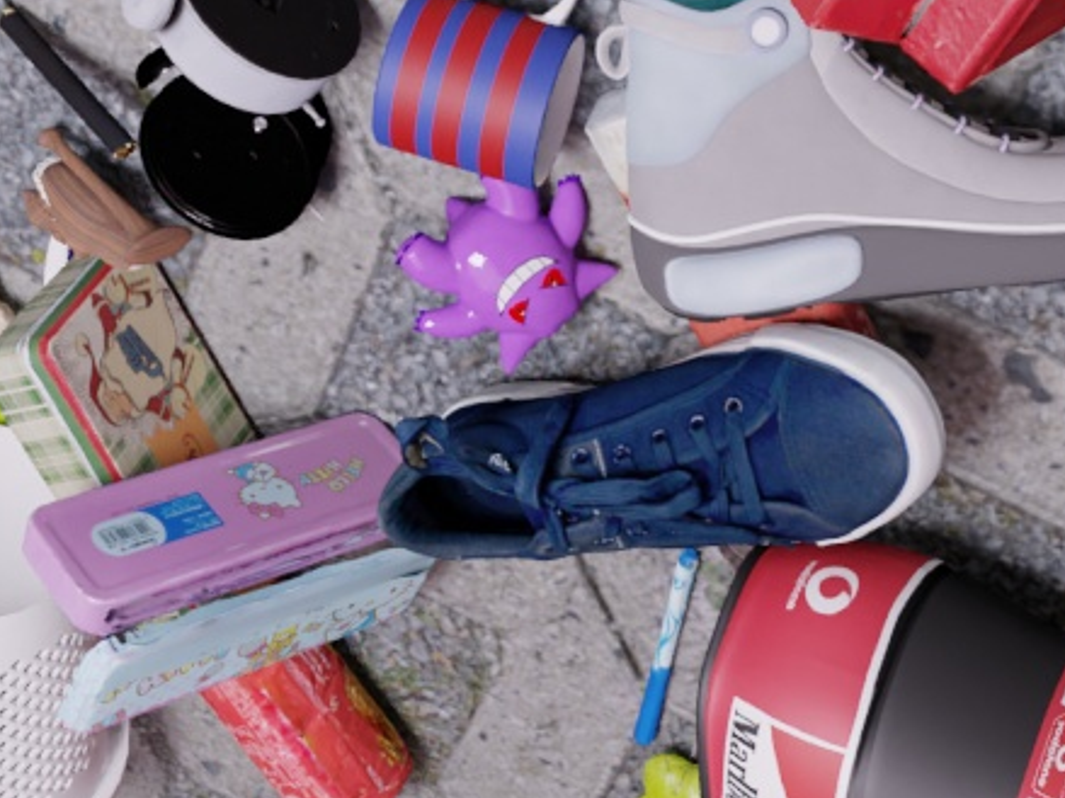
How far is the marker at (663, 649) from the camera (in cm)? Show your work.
Edge pixels: (691, 549), (641, 746)
True size across the view ≈ 10.9 cm
Apparent size = sqrt((691 - 641)^2 + (746 - 549)^2) = 203 px
Focal length ≈ 2230 px
Distance from the camera = focal length * true size / apparent size = 2230 * 10.9 / 203 = 119.7 cm
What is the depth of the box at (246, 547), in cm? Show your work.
Edge pixels: (26, 560), (402, 448)
True size across the view ≈ 19.6 cm
Apparent size = sqrt((402 - 26)^2 + (560 - 448)^2) = 392 px
Distance from the camera = focal length * true size / apparent size = 2230 * 19.6 / 392 = 111.5 cm
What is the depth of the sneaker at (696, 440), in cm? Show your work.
Edge pixels: (400, 451), (942, 422)
True size across the view ≈ 24.8 cm
Apparent size = sqrt((942 - 400)^2 + (451 - 422)^2) = 543 px
Distance from the camera = focal length * true size / apparent size = 2230 * 24.8 / 543 = 101.8 cm
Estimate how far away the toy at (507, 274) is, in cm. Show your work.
Edge pixels: (420, 333), (580, 177)
True size across the view ≈ 10.6 cm
Apparent size = sqrt((580 - 420)^2 + (333 - 177)^2) = 223 px
Distance from the camera = focal length * true size / apparent size = 2230 * 10.6 / 223 = 106.0 cm
